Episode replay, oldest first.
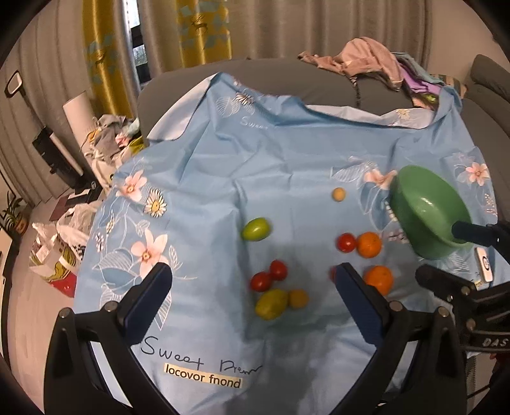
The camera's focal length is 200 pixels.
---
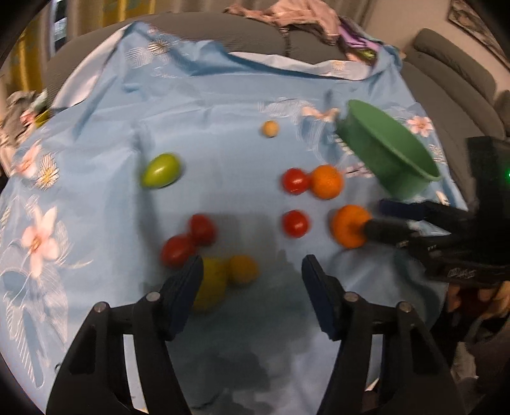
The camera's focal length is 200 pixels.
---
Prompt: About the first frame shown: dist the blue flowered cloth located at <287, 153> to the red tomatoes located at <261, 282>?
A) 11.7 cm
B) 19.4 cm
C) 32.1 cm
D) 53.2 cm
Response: C

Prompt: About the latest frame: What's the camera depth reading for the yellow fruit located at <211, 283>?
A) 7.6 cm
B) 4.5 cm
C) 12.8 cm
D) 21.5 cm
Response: C

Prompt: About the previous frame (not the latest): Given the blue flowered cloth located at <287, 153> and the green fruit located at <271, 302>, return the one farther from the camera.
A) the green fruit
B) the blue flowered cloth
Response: B

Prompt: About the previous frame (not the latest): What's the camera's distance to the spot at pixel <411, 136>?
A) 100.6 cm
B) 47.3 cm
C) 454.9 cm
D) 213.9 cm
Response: B

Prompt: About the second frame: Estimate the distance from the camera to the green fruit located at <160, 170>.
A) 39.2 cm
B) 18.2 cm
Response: B

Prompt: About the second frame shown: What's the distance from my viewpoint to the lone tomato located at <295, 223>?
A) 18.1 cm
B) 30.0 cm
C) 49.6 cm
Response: A

